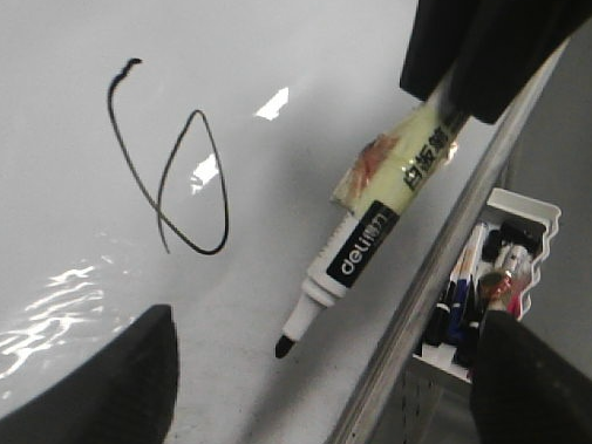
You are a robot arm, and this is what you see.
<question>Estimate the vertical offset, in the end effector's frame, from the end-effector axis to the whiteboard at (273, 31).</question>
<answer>0.040 metres up</answer>
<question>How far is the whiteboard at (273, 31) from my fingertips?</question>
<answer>0.222 metres</answer>
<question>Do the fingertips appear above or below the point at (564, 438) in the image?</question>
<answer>above</answer>
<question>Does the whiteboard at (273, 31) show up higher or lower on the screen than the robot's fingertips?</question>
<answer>higher</answer>
